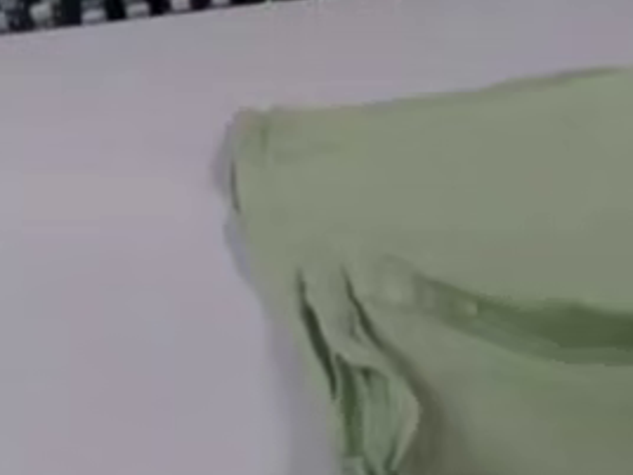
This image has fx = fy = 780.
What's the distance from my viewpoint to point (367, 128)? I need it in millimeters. The camera is 465 millimeters from point (367, 128).
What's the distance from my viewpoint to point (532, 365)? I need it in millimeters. The camera is 297 millimeters from point (532, 365).
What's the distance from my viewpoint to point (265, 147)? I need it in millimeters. The camera is 457 millimeters from point (265, 147).
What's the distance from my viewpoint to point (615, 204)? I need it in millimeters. The camera is 388 millimeters from point (615, 204).
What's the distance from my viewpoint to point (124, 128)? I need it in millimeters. The camera is 495 millimeters from point (124, 128).
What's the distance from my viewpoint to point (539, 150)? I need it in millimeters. The camera is 434 millimeters from point (539, 150).
